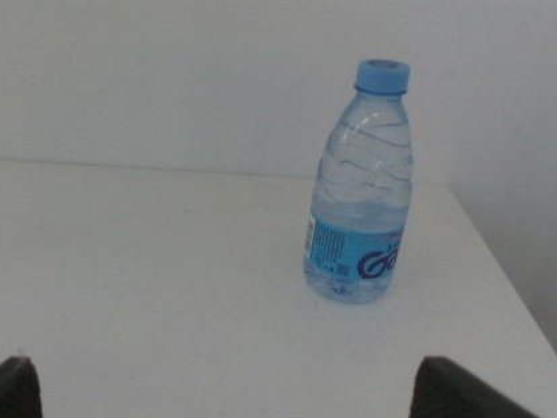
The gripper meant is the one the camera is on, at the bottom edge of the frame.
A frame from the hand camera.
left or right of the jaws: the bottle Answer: Right.
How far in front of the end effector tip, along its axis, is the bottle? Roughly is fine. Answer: 28 centimeters.
